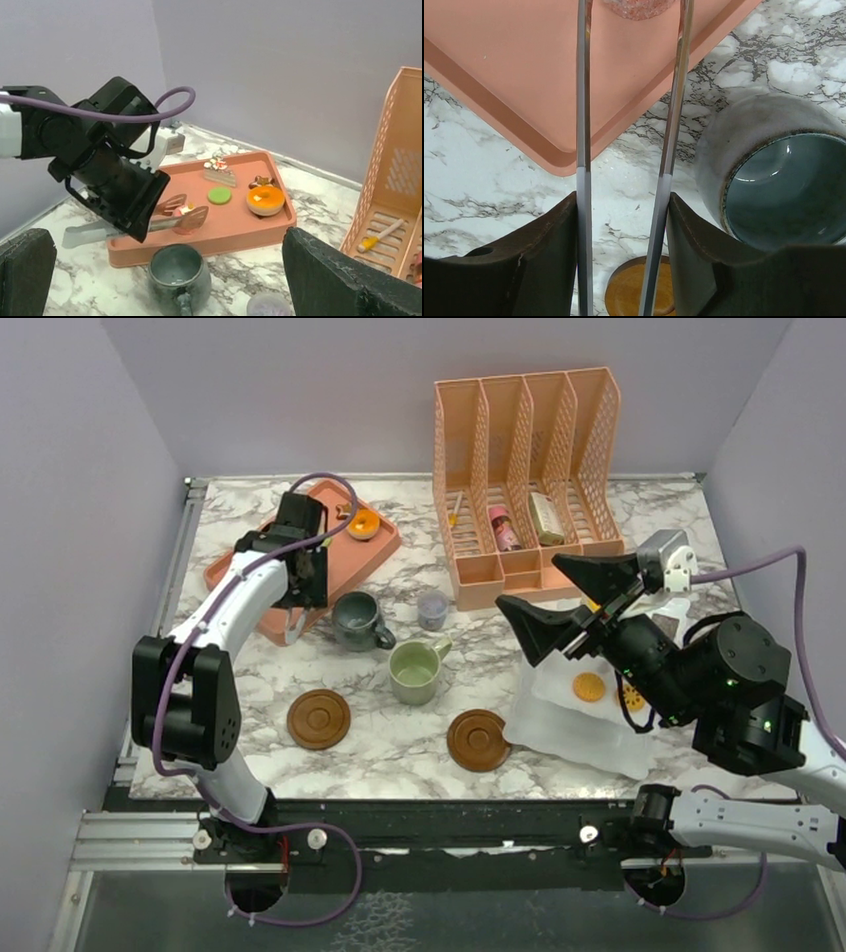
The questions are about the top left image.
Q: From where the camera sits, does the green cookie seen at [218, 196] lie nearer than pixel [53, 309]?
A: no
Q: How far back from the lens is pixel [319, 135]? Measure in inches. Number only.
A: 33.2
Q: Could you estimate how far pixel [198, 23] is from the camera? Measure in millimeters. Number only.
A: 893
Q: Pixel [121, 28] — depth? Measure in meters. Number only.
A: 0.903
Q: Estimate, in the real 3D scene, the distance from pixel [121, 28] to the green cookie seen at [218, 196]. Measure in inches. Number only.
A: 16.8
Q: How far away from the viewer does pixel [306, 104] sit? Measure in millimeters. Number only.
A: 824
